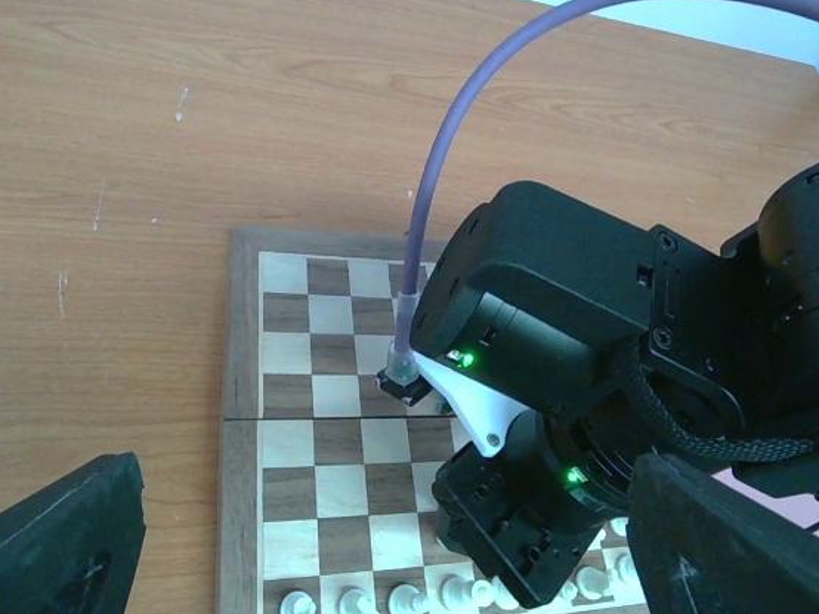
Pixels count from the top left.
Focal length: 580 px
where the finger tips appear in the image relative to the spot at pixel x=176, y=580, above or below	Above.
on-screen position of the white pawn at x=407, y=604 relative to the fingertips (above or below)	Below.
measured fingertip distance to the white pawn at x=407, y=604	263 mm.
